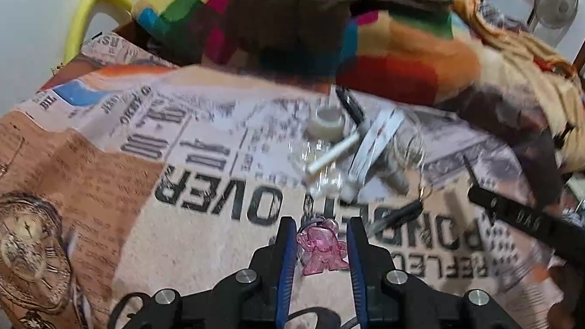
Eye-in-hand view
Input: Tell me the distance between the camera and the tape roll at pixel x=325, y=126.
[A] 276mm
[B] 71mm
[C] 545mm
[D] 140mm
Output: A
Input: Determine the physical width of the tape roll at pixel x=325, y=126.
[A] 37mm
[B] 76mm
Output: A
